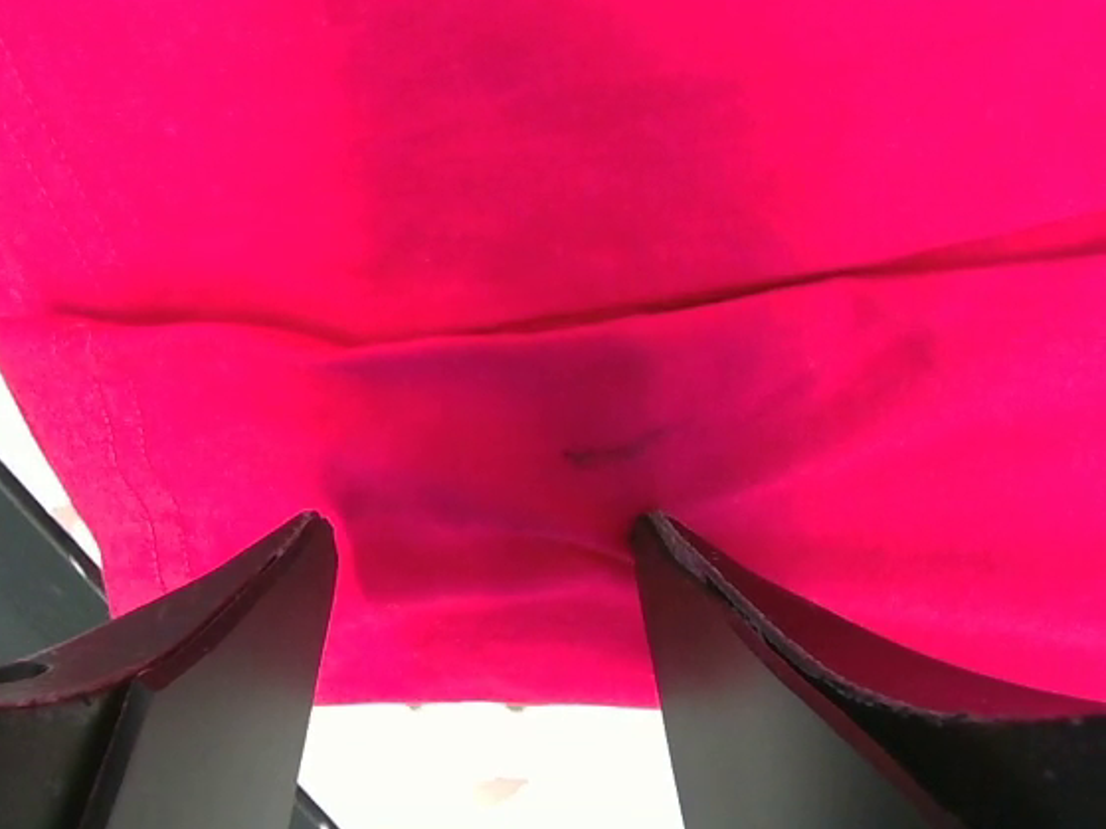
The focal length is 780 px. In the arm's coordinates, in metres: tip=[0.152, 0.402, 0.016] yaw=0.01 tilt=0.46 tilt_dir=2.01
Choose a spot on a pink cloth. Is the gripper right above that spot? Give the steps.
Pink cloth: pixel (479, 254)
Where the gripper would land: (481, 526)
Offset right in the image ≈ -0.001 m
Offset up in the image ≈ 0.051 m
Image right, in the arm's axes = (cos(yaw), sin(yaw)) = (cos(0.01), sin(0.01)) = (1.000, 0.010)
Image up, in the arm's axes = (-sin(yaw), cos(yaw)) = (-0.010, 1.000)
Move = offset right × image right + offset up × image up = -0.001 × (1.000, 0.010) + 0.051 × (-0.010, 1.000) = (-0.002, 0.051) m
Goal = tip + move = (0.152, 0.402) + (-0.002, 0.051) = (0.150, 0.453) m
Distance to move = √((-0.002)² + 0.051²) = 0.051 m
Lined up (within 0.02 m)? 0.051 ≥ 0.02, so no
